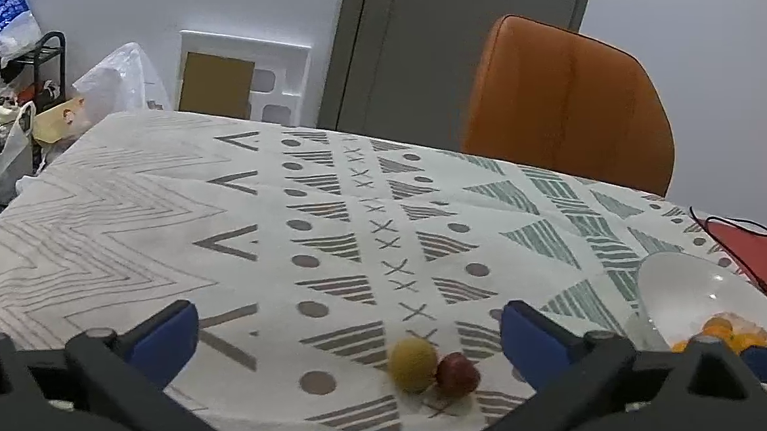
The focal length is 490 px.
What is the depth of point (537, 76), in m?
0.755
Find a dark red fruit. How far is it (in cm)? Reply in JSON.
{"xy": [456, 375], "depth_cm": 23.4}
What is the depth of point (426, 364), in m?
0.237
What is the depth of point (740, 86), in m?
0.890
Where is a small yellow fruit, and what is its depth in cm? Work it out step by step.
Pixel: (413, 357)
Endpoints: (387, 365), (437, 365)
Size in the image = 437 − 387 = 50 px
Actual size ≈ 2.5 cm
Distance from the camera = focal length × actual size / size in the image = 490 × 2.5 / 50 = 24.5 cm
